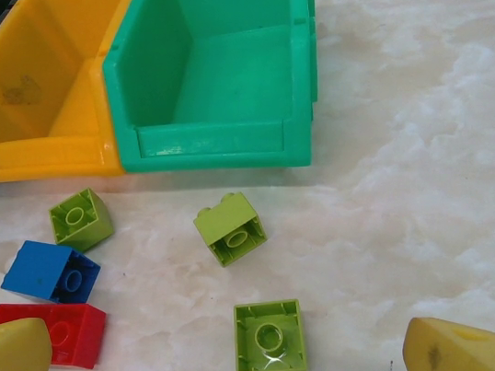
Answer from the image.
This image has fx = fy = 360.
In this photo, which edge of the lime green brick at (230, 228) faces toward the blue brick at (48, 272): left or right?
A) right B) left
B
Of right or left, which half of the picture lacks the blue brick at (48, 272)?
A) right B) left
A
